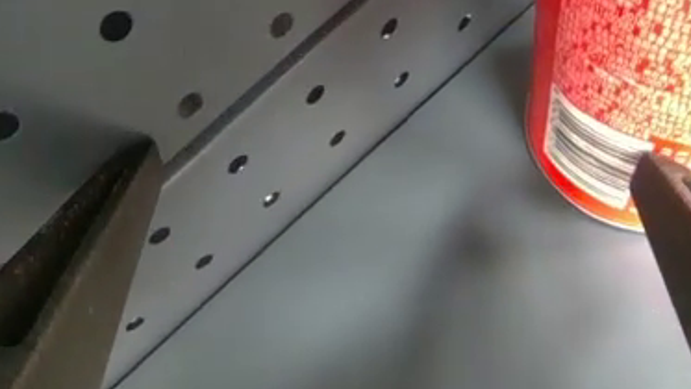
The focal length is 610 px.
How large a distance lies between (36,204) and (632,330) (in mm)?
139

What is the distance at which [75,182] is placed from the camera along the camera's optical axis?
117 mm

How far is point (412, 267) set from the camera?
16.9 centimetres

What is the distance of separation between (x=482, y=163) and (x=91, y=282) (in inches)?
4.58

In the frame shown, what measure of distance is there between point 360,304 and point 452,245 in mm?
30

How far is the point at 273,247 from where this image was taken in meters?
0.180

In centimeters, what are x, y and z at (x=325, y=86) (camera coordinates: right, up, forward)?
(-0.5, 2.6, 14.8)

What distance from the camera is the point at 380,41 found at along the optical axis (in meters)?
0.150

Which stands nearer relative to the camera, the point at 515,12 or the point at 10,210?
the point at 10,210

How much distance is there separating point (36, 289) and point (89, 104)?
0.118 feet

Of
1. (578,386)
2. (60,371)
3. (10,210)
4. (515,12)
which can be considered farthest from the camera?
(515,12)

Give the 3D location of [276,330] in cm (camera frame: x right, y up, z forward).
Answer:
(-1.9, -3.8, 17.0)

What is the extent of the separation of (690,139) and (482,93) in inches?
2.97

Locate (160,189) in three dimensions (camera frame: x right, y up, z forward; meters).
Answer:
(-0.037, 0.001, 0.125)

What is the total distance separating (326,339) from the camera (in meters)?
0.166

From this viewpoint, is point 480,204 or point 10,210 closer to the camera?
point 10,210

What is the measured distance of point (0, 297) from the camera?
0.084 metres

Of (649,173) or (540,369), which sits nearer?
(649,173)

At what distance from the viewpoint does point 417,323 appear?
0.163 m

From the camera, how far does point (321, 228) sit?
0.587 feet

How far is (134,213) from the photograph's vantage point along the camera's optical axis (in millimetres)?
111

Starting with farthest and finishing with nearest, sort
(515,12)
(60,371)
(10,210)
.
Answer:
(515,12), (10,210), (60,371)

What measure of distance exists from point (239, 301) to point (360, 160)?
0.055 metres
